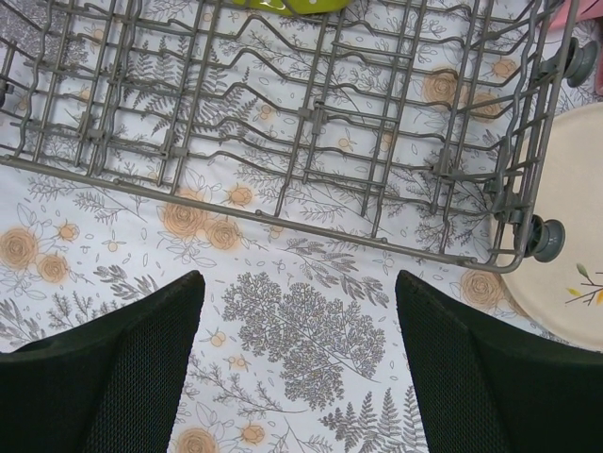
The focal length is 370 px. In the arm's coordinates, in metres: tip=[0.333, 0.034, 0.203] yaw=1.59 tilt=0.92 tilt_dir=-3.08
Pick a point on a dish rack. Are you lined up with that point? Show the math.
Dish rack: pixel (195, 73)
Spot straight below the gripper: (313, 260)
Gap right in the image: about -0.112 m
Gap up in the image: about 0.176 m
Image right, in the arm's axes = (cos(yaw), sin(yaw)) = (cos(1.59), sin(1.59)) = (-0.019, 1.000)
Image up, in the arm's axes = (-sin(yaw), cos(yaw)) = (-1.000, -0.019)
Move = gap right * image right + gap up * image up = -0.112 * (-0.019, 1.000) + 0.176 * (-1.000, -0.019) = (-0.174, -0.115) m
Target = tip + move = (0.333, 0.034) + (-0.174, -0.115) = (0.159, -0.081) m
Length of the move = sqrt((-0.174)^2 + (-0.115)^2) = 0.209 m
Lined up (within 0.02 m)? 0.209 >= 0.02, so no
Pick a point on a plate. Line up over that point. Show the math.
Plate: pixel (560, 292)
Spot straight below the gripper: (313, 260)
Gap right in the image: about 0.215 m
Gap up in the image: about -0.026 m
Image right, in the arm's axes = (cos(yaw), sin(yaw)) = (cos(1.59), sin(1.59)) = (-0.019, 1.000)
Image up, in the arm's axes = (-sin(yaw), cos(yaw)) = (-1.000, -0.019)
Move = gap right * image right + gap up * image up = 0.215 * (-0.019, 1.000) + (-0.026) * (-1.000, -0.019) = (0.022, 0.215) m
Target = tip + move = (0.333, 0.034) + (0.022, 0.215) = (0.355, 0.249) m
Length of the move = sqrt(0.022^2 + 0.215^2) = 0.216 m
Lined up to begin with (within 0.02 m)? 0.216 >= 0.02, so no
